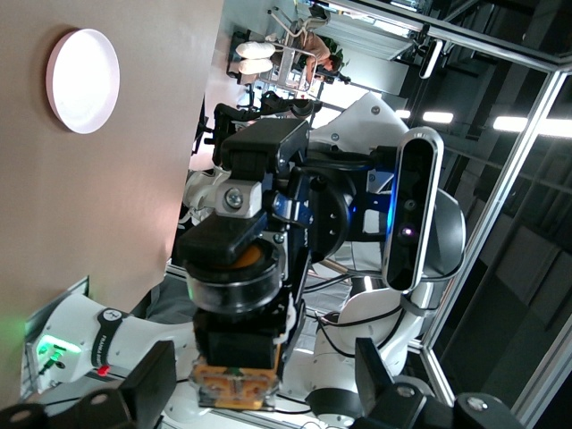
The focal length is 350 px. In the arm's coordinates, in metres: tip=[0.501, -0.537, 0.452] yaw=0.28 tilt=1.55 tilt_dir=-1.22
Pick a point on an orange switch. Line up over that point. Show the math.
Orange switch: pixel (234, 385)
Going straight down, the gripper lands: left of the image
Gap right in the image ≈ -0.030 m (measured in the arm's xy plane; from this camera angle, the point appears right of the landing spot)
Gap up in the image ≈ -0.017 m
Image right, in the arm's axes = (cos(yaw), sin(yaw)) = (cos(0.28), sin(0.28)) = (0.961, 0.276)
Image up, in the arm's axes = (-sin(yaw), cos(yaw)) = (-0.276, 0.961)
Move = gap right × image right + gap up × image up = -0.030 × (0.961, 0.276) + (-0.017) × (-0.276, 0.961) = (-0.024, -0.025) m
New position = tip + move = (0.501, -0.537) + (-0.024, -0.025) = (0.477, -0.562) m
Distance to move = √((-0.024)² + (-0.025)²) = 0.035 m
Lined up to begin with (within 0.02 m)? 0.035 ≥ 0.02, so no
